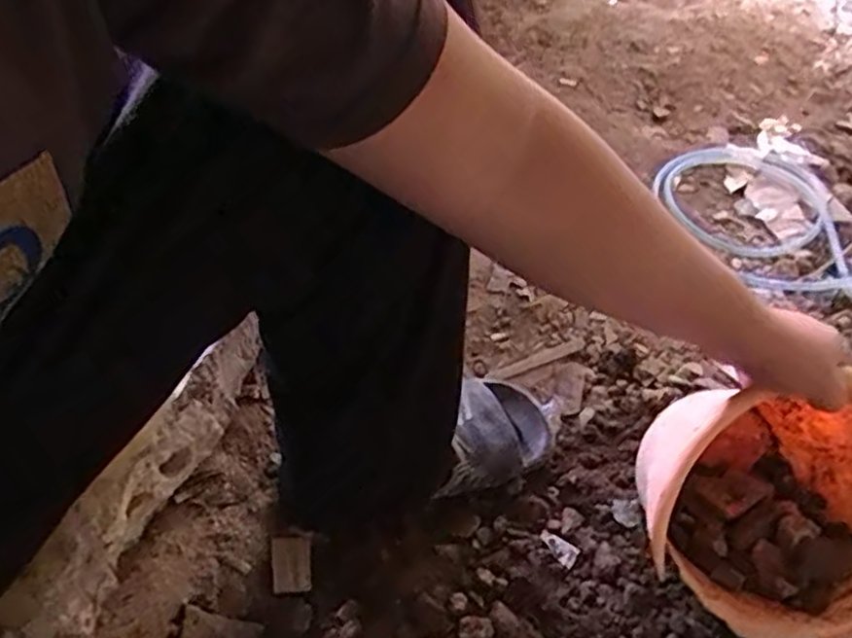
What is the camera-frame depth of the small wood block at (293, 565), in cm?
68.9
